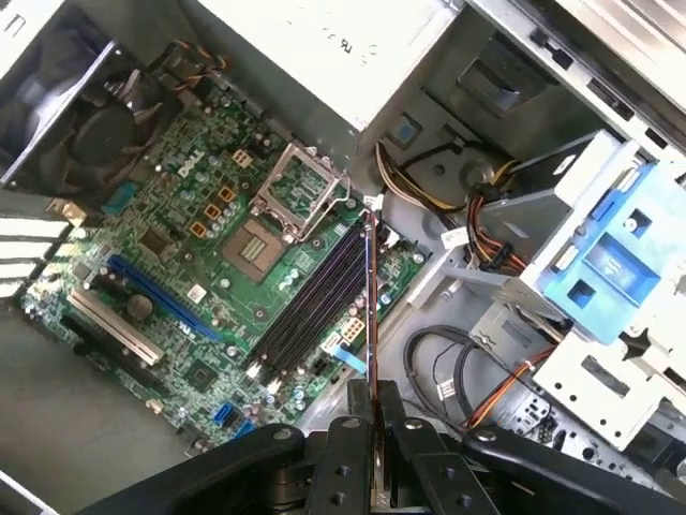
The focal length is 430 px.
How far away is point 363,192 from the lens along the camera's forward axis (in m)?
0.359

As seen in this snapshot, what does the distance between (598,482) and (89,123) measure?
268 mm

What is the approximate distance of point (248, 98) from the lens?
347 millimetres

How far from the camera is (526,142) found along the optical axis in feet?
0.985

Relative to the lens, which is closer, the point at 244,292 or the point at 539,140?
the point at 539,140

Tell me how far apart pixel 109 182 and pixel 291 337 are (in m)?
0.174

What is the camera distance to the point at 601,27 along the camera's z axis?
19.1 cm

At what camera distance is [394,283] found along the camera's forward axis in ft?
1.157

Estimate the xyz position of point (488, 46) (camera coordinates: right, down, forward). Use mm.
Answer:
(71, -106, 207)

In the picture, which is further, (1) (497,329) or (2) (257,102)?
(2) (257,102)

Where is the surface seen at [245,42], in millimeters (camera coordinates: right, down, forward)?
(-49, -110, 210)

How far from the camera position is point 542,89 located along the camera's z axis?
20.9 centimetres

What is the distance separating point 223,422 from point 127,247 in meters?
0.164

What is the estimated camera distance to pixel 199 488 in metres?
0.084

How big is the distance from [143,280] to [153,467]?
0.461 feet

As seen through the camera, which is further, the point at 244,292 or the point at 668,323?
the point at 244,292

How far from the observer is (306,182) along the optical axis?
1.142 feet

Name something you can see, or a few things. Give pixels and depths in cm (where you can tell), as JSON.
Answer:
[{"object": "ram", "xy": [372, 302]}, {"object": "blue drive bracket", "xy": [606, 259], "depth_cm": 20.7}]
